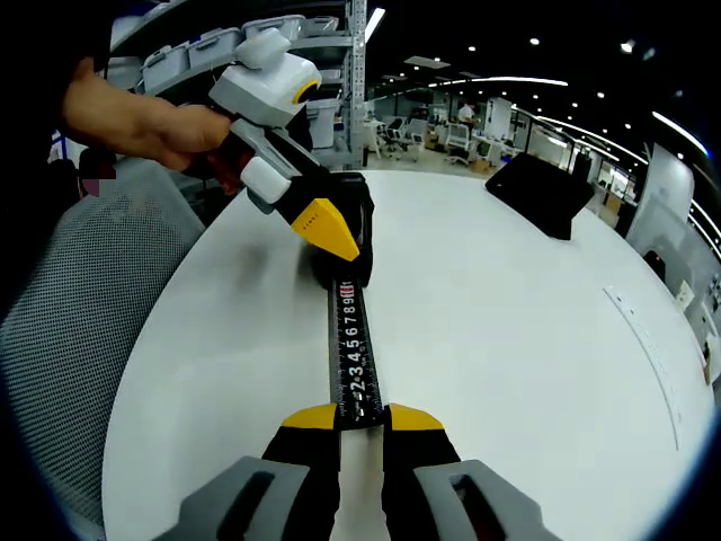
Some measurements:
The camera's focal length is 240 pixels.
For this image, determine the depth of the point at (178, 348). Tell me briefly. I'd say 5.8 in.
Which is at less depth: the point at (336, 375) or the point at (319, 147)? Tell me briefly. The point at (336, 375) is closer.
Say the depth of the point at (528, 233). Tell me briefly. Around 12.1 in.
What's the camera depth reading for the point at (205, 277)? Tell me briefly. Depth: 8.6 in.
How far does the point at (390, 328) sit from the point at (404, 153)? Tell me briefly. Somewhere around 176.7 in.
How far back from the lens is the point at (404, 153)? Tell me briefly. Its depth is about 151.7 in.
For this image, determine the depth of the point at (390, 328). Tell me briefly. Close to 6.9 in.
